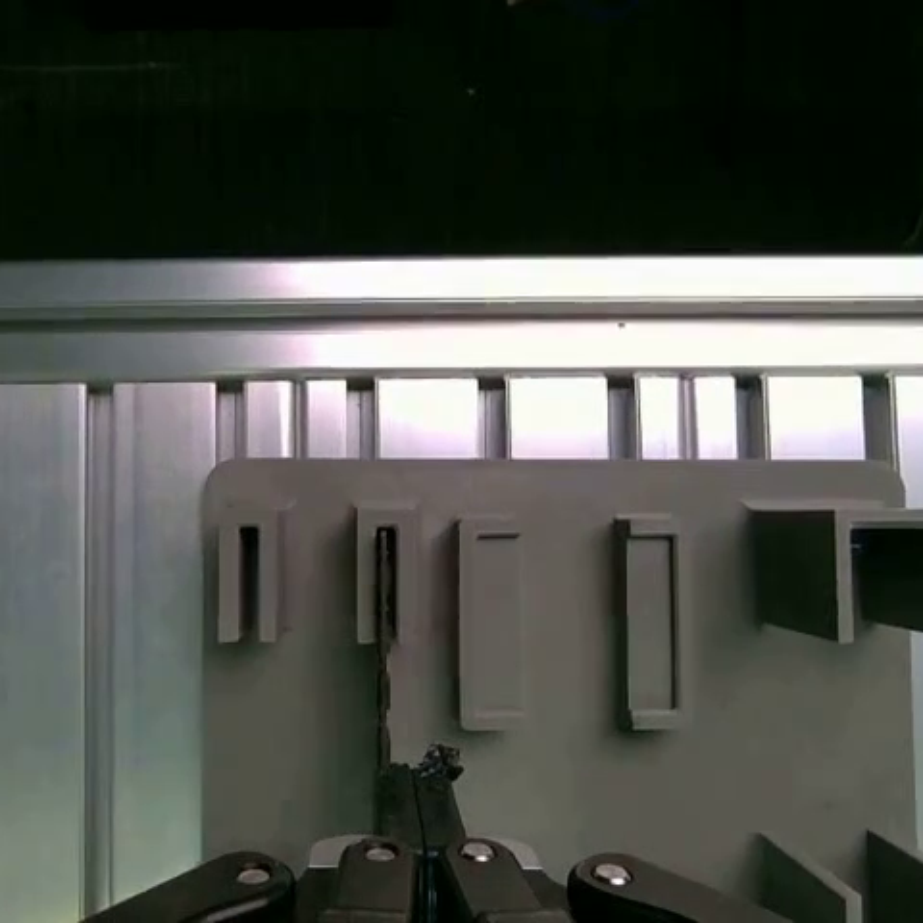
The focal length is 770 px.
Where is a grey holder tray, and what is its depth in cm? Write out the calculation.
Pixel: (650, 652)
Edges: (204, 689), (907, 691)
Apparent size = √((907 - 204)² + (691 - 689)²) = 703 px
Real size ≈ 20.6 cm
Distance = focal length × real size / apparent size = 770 × 20.6 / 703 = 22.6 cm
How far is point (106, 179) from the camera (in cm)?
101.9
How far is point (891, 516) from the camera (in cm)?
18.7
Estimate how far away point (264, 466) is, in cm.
22.3
